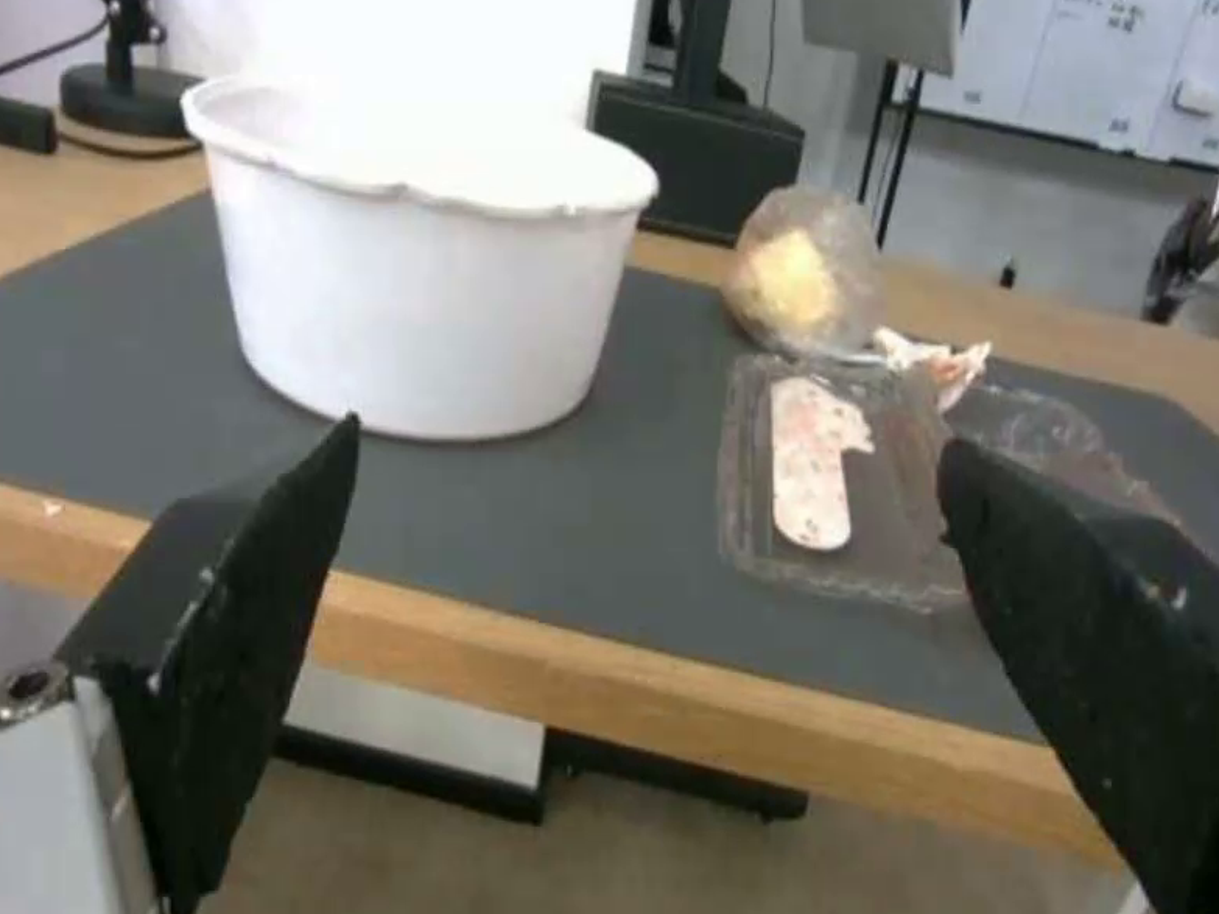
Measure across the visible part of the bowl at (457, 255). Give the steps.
Actual size ~ 18.2 cm
Endpoints: (223, 255), (628, 255)
Size in pixels = 628 - 223 = 405 px
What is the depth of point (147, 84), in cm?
68.0
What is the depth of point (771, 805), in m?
1.320
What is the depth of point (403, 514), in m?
0.302
